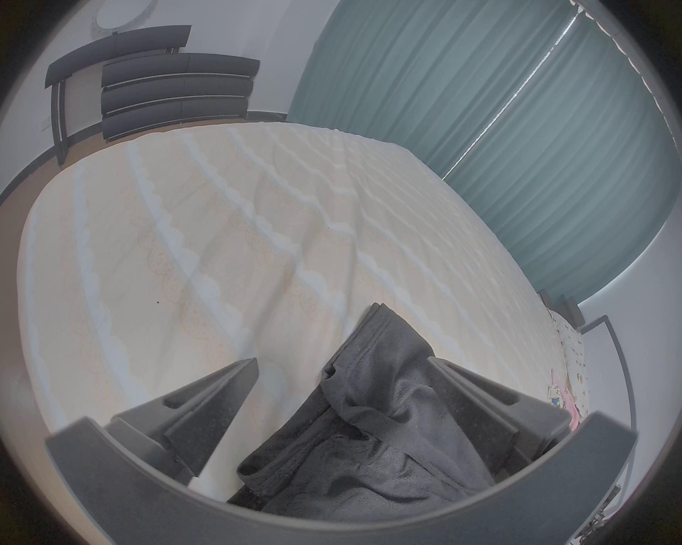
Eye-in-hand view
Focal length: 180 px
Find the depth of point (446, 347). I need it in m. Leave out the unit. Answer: 0.188
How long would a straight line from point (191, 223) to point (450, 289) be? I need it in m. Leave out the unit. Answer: 0.335
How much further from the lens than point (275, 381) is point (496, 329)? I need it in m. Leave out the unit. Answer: 0.172
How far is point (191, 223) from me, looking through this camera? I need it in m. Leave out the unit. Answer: 0.133
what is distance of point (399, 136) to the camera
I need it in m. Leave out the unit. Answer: 1.214
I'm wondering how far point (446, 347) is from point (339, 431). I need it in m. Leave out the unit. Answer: 0.159
